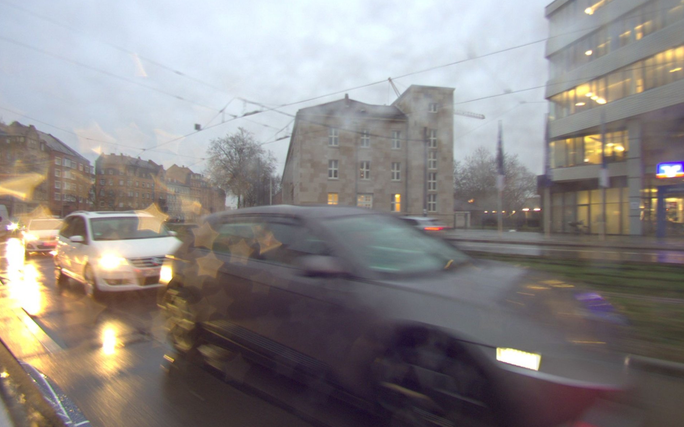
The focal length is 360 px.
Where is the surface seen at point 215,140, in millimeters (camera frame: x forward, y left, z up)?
(64620, 22804, 12804)

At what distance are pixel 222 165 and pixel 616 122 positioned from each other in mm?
54432

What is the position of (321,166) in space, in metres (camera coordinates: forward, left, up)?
(39.16, 2.26, 4.99)

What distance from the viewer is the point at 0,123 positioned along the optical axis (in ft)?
137

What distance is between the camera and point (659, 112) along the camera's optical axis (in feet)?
80.3

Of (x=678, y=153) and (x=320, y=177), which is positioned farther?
(x=320, y=177)

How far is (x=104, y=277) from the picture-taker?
623 centimetres

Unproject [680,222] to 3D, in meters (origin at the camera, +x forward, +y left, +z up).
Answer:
(28.60, -26.61, -0.71)

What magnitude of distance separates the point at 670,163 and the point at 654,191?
7.04 ft

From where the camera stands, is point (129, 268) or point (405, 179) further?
point (405, 179)

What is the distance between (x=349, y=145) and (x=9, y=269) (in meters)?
32.2

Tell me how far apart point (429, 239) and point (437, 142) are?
38.8 meters

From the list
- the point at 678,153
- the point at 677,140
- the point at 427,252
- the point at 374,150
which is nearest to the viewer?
the point at 427,252

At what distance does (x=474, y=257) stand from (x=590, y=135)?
3366 cm

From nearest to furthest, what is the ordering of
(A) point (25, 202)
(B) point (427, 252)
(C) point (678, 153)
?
(B) point (427, 252), (C) point (678, 153), (A) point (25, 202)

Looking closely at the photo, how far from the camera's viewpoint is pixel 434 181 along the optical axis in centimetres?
4373

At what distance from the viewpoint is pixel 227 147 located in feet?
225

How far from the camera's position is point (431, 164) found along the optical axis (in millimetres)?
40319

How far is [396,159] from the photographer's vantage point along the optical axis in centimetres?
4076

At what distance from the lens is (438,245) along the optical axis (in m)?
3.59

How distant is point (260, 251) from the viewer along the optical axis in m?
4.17

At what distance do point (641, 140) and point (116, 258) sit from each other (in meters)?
32.5

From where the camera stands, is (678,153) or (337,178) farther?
(337,178)
